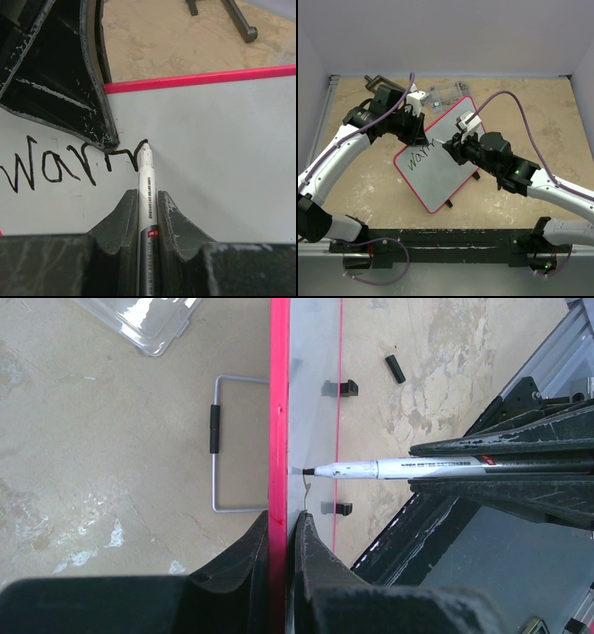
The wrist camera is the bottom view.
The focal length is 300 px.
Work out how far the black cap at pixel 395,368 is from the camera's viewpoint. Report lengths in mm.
407 millimetres
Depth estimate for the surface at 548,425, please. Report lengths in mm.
115 millimetres
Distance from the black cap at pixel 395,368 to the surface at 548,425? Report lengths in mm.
316 millimetres
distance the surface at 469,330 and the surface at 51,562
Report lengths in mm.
612 millimetres
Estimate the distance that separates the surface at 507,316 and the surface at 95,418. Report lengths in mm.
608 millimetres
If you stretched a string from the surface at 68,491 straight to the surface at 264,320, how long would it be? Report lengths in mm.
270 millimetres
